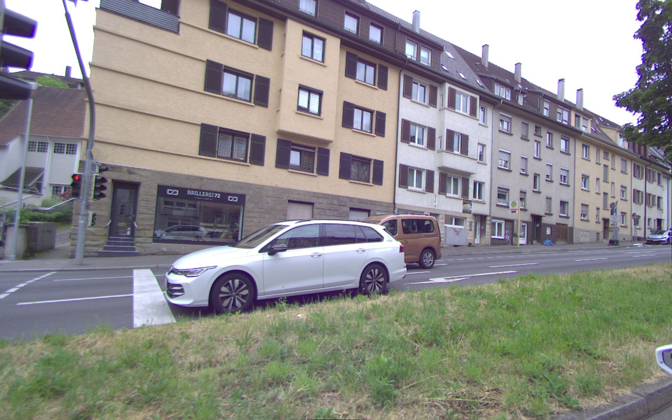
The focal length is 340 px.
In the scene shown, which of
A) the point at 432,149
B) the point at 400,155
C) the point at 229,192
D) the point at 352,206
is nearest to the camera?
the point at 229,192

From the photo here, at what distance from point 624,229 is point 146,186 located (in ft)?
161

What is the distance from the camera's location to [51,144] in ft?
127

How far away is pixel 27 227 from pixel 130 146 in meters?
4.88

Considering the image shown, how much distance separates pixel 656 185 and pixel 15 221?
6354 centimetres

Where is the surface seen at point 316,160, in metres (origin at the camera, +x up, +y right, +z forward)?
(2.86, -1.24, 19.75)

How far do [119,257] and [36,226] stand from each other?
5527 millimetres

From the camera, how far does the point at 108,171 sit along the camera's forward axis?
14.5m

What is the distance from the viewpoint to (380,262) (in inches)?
263

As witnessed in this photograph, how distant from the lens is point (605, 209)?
37916 millimetres

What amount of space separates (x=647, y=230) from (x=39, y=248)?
196ft

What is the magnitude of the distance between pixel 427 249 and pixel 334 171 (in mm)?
9807

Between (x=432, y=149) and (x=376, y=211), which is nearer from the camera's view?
(x=376, y=211)

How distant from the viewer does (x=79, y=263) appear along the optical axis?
11.3 m

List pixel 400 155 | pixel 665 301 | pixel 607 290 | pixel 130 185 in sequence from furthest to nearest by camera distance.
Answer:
pixel 400 155
pixel 130 185
pixel 607 290
pixel 665 301

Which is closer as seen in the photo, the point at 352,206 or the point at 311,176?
the point at 311,176

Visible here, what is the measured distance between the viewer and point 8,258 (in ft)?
39.4

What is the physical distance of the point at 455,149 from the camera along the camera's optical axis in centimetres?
2513

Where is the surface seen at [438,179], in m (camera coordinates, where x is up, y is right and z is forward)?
(2.25, 7.16, 24.71)

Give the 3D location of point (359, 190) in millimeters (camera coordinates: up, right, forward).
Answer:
(1304, 1289, 21164)

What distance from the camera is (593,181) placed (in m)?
37.3

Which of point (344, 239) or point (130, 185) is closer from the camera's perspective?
point (344, 239)

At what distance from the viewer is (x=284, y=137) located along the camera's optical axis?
1866 cm
